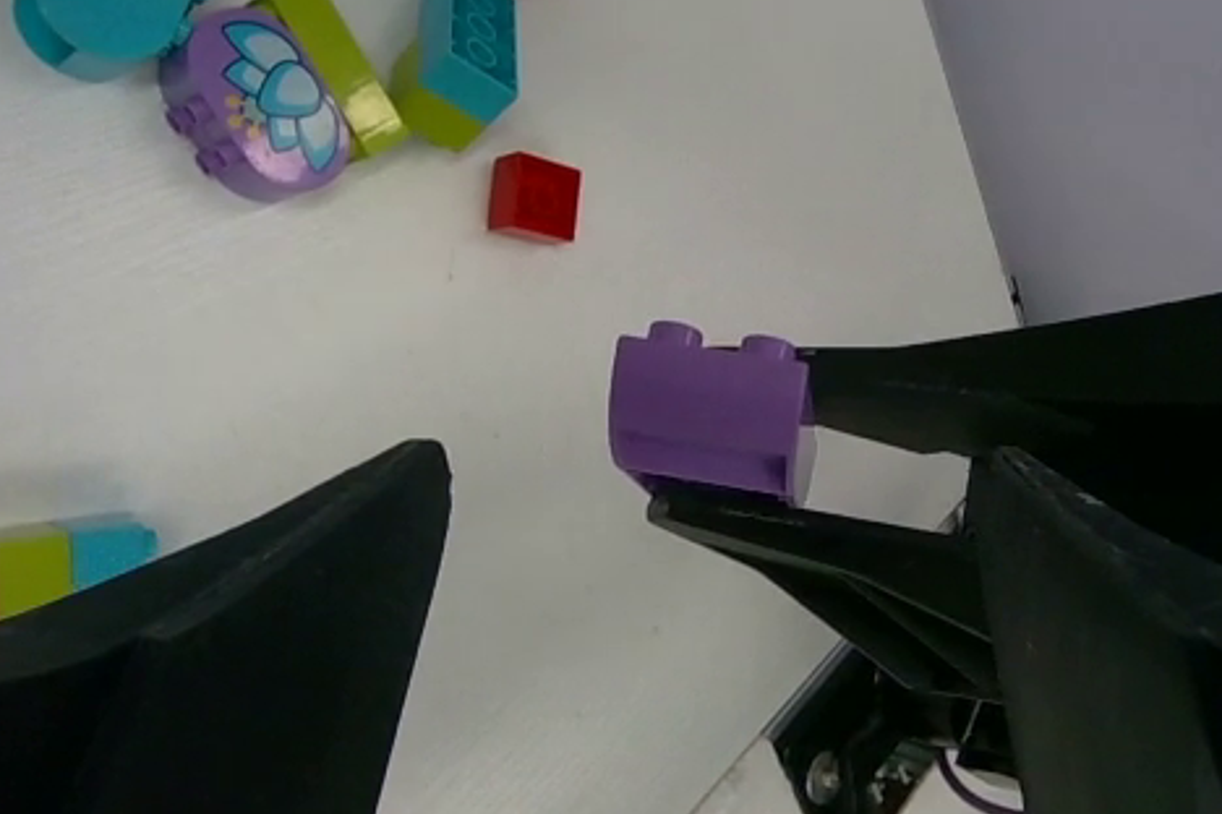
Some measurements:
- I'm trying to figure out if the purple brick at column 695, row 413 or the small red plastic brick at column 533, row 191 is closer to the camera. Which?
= purple brick
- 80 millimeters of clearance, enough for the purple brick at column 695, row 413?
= yep
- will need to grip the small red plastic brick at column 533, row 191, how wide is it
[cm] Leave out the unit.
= 3.6
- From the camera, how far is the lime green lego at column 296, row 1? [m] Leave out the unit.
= 0.340
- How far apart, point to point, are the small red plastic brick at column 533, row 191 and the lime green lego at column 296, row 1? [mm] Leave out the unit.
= 114
